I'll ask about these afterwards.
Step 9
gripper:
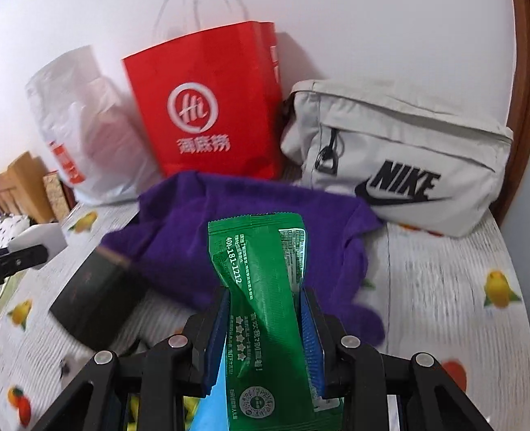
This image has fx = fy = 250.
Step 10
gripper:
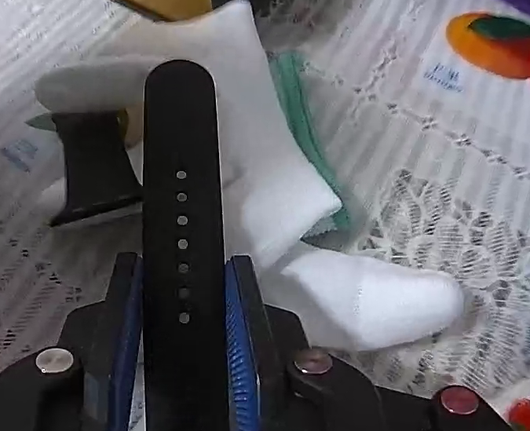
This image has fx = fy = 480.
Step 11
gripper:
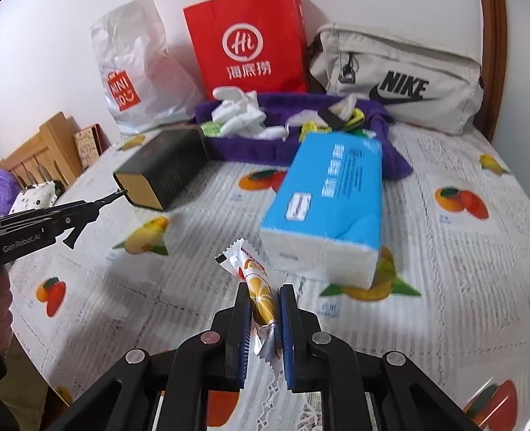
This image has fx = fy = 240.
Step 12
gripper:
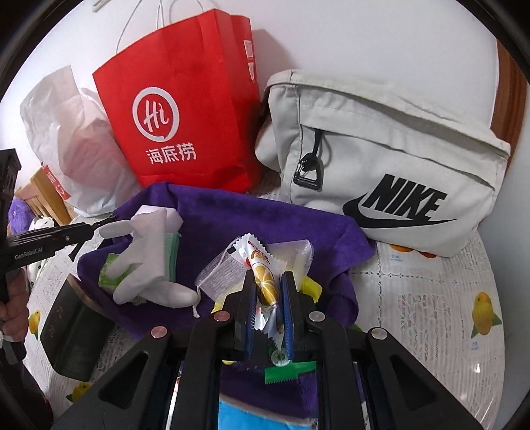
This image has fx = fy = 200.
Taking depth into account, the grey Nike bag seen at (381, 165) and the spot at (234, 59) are 21 cm apart.
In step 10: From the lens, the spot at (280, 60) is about 18 cm away.
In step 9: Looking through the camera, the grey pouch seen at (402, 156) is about 28 cm away.
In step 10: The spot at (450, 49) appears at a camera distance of 19 cm.
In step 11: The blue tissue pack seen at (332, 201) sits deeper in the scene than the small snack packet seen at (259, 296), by 7 cm.
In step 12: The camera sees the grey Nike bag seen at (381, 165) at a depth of 17 cm.
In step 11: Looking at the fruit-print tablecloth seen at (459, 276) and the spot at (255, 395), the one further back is the fruit-print tablecloth seen at (459, 276).
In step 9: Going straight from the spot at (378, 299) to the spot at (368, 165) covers 16 cm.
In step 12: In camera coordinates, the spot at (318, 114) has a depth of 18 cm.
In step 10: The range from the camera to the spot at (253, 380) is 8 cm.
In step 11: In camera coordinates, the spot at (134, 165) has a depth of 27 cm.
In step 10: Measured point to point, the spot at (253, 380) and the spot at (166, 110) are 8 cm apart.
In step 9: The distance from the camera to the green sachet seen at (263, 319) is 10 cm.
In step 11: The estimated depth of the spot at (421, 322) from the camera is 15 cm.
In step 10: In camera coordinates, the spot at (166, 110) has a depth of 13 cm.
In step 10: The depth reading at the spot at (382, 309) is 13 cm.
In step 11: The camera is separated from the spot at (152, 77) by 42 cm.
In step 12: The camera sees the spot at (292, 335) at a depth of 7 cm.
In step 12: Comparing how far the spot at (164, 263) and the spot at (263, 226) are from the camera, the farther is the spot at (263, 226).
